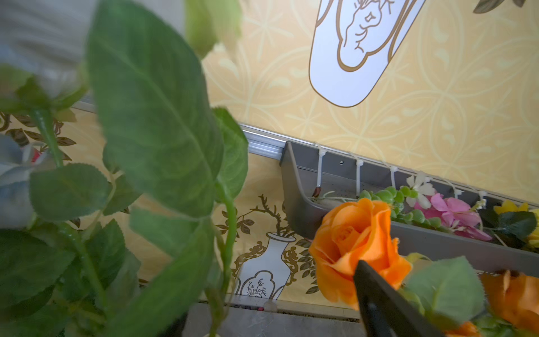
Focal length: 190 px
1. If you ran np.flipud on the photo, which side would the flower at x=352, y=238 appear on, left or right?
Right.
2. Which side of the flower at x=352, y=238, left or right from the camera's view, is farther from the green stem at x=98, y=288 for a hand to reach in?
Right.
